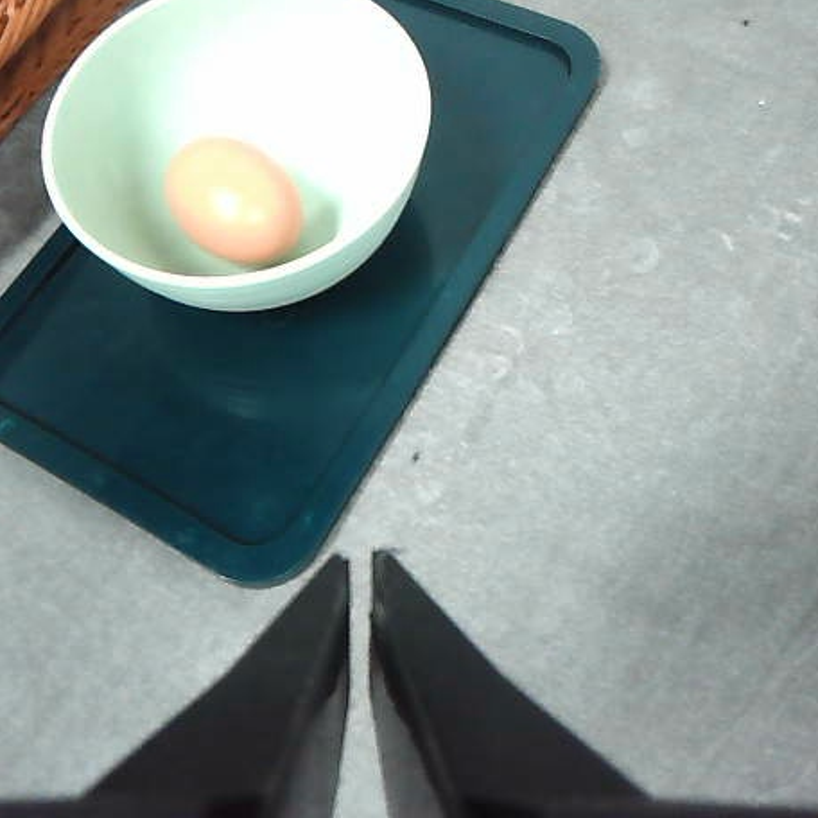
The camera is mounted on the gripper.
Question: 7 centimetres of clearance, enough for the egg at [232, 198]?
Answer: Yes.

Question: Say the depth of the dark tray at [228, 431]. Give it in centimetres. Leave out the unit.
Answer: 30

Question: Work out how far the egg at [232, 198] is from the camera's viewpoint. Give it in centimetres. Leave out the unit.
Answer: 29

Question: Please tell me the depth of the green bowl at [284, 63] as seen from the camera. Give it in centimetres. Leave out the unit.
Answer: 32

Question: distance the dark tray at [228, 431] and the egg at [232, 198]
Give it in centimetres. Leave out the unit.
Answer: 8

